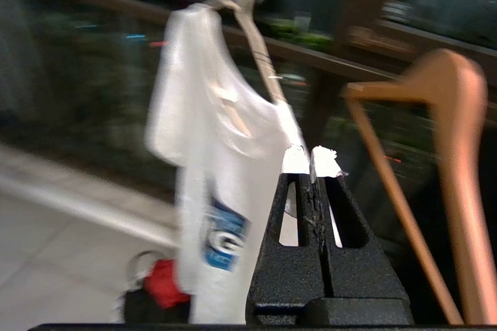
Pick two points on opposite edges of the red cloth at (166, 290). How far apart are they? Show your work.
Physical span ≈ 15.1 cm
Edges: (154, 264), (173, 305)
Apparent span = √((173 − 154)² + (305 − 264)²) = 45 px
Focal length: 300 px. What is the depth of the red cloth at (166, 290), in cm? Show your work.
Depth = focal length × physical span / apparent span = 300 × 15.1 / 45 = 100.7 cm
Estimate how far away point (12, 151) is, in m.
1.562
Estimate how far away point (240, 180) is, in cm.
33.4
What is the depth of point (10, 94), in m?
1.304
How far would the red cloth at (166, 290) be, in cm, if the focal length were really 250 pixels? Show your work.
Depth = focal length × physical span / apparent span = 250 × 15.1 / 45 = 83.9 cm
